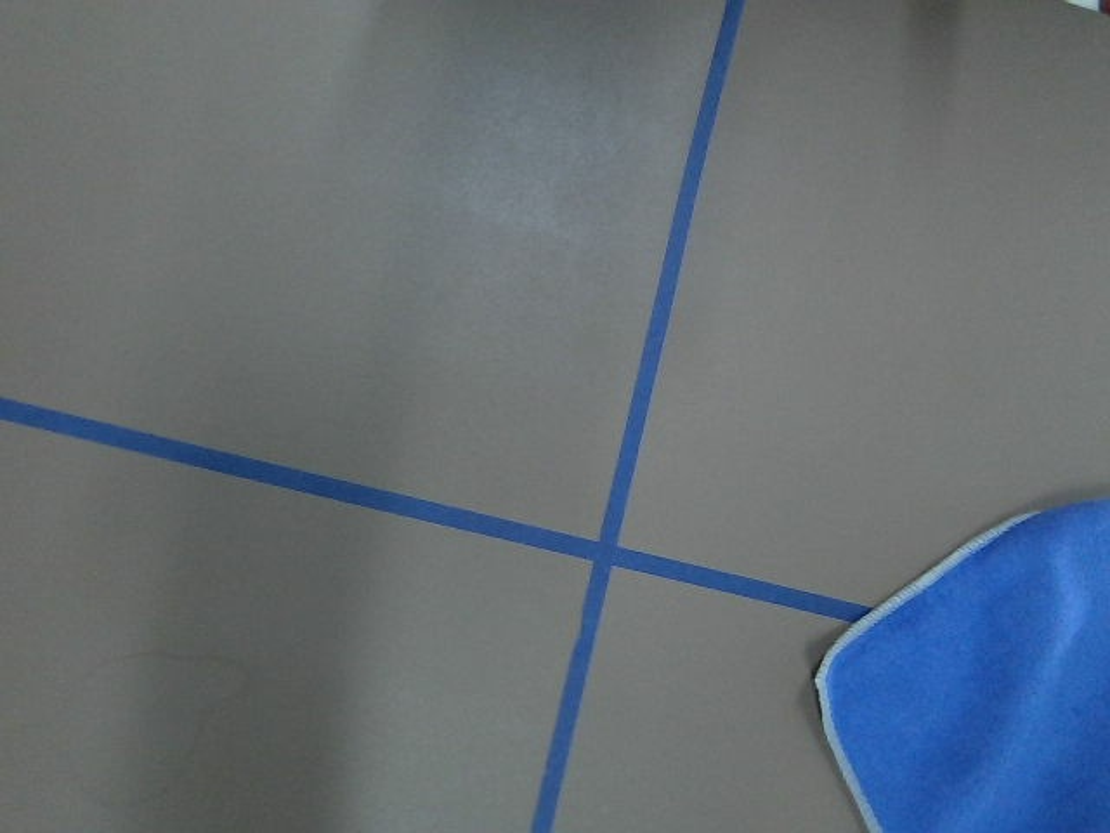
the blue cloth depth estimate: 43 cm.
